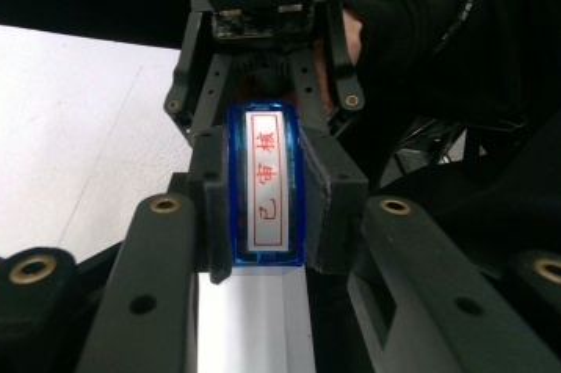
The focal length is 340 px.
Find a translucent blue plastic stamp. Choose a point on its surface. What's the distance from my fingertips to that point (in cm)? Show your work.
Where the fingertips would meet: pixel (253, 173), depth ≈ 10.8 cm
Translucent blue plastic stamp: pixel (267, 191), depth ≈ 10.4 cm
Ahead = object depth − fingertip depth = 10.4 − 10.8 = -0.4 cm
Right of the fingertips ≈ 0.4 cm
Down from the fingertips ≈ 0.6 cm
Straight-line distance = √(ahead² + right² + down²) = √((-0.4)² + 0.4² + 0.6²) = 0.8 cm
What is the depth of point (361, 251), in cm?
8.2
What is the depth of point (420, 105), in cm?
34.9
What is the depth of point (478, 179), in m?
0.32
